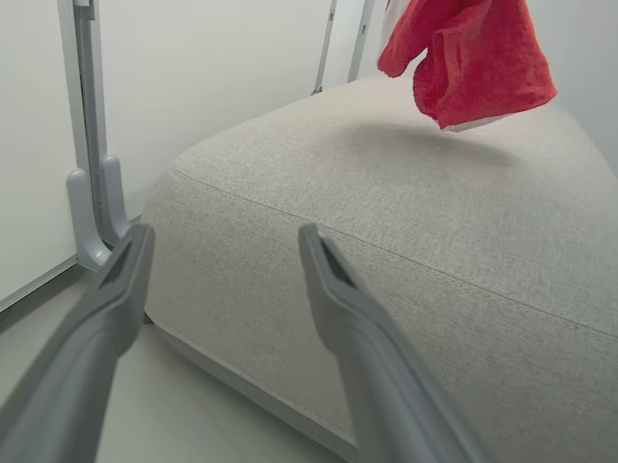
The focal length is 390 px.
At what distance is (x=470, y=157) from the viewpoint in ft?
1.63

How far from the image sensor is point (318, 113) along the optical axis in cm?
60.6

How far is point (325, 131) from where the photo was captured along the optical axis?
52.1cm

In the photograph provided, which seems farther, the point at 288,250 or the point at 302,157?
the point at 302,157

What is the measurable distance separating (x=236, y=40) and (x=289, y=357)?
30.13 inches

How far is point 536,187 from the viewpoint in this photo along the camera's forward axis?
0.45 metres

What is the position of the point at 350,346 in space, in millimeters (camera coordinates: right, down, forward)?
(7, 21, 74)

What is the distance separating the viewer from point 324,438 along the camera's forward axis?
1.533 ft

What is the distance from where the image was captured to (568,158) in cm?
56.0

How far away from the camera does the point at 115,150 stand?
25.56 inches

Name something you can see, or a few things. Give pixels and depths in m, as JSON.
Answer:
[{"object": "grey seat", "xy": [443, 236], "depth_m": 0.364}]

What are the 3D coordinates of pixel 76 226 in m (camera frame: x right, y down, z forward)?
(-0.404, -0.007, 0.614)

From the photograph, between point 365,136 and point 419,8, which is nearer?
point 419,8

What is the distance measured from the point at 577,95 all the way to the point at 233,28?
103.6 centimetres

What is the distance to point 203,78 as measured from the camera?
81.7cm

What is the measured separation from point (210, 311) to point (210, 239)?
92mm

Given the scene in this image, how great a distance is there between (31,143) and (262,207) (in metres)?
0.37
